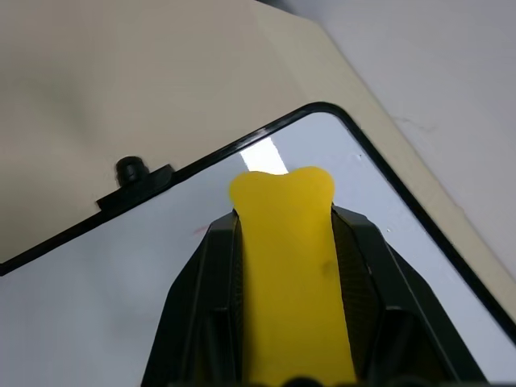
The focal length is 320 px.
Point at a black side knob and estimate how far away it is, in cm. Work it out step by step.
Pixel: (131, 169)
Edges: (116, 174), (144, 164)
Size in the image = sqrt((144 - 116)^2 + (174 - 164)^2) = 30 px
True size: about 1.2 cm
Distance = focal length * true size / size in the image = 320 * 1.2 / 30 = 12.8 cm
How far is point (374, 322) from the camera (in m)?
0.06
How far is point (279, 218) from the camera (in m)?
0.09
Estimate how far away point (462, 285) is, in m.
0.10
